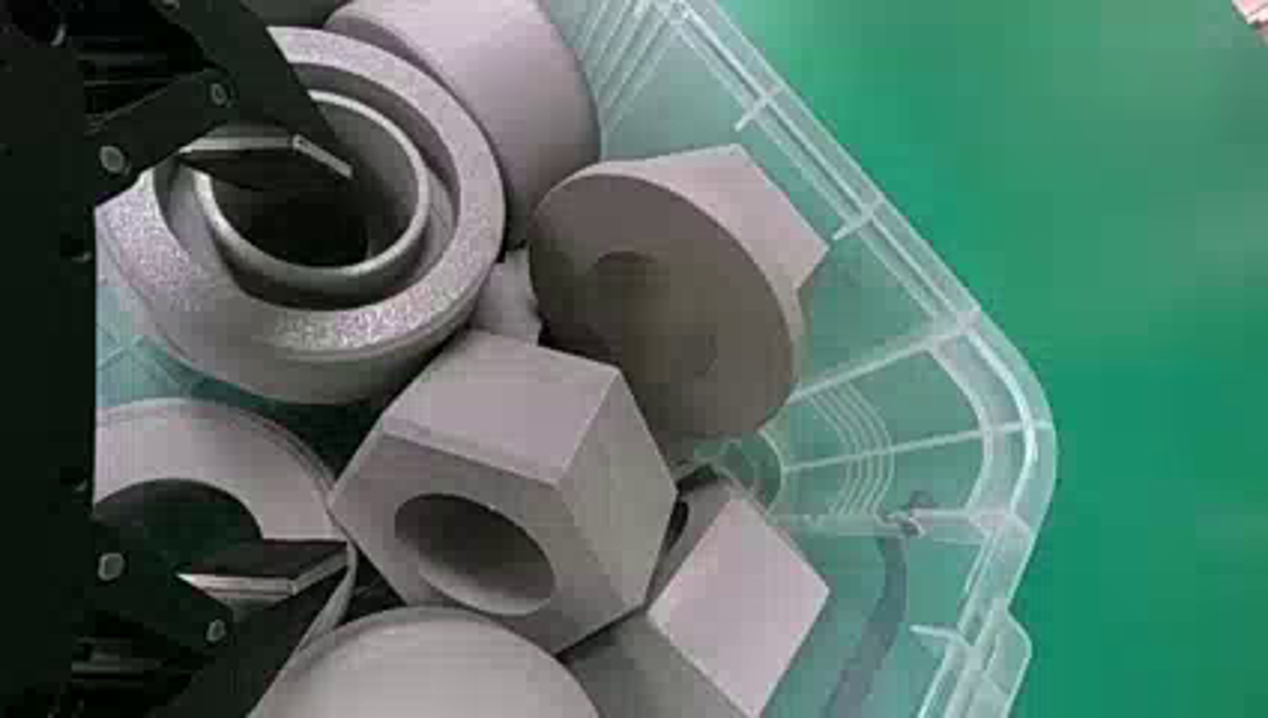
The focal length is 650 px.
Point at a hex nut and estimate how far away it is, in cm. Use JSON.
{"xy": [476, 432], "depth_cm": 16.5}
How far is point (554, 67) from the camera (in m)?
0.212
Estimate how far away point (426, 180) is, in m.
0.180
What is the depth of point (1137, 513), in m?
0.432
